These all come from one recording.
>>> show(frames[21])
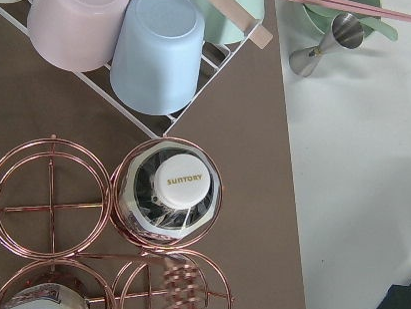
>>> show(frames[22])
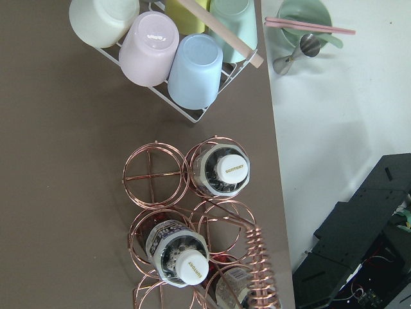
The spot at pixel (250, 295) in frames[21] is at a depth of 0.48 m.
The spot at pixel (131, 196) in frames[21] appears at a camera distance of 0.30 m.
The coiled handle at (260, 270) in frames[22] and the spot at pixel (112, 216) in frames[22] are 0.30 m apart.
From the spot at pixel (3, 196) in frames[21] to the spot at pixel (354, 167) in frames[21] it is 0.47 m.
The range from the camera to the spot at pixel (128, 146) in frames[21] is 0.47 m.
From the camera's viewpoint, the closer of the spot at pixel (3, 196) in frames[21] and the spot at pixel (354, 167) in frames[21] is the spot at pixel (3, 196) in frames[21].
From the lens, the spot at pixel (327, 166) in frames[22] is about 0.70 m away.
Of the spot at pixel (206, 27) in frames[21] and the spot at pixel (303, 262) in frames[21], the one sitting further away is the spot at pixel (303, 262) in frames[21].
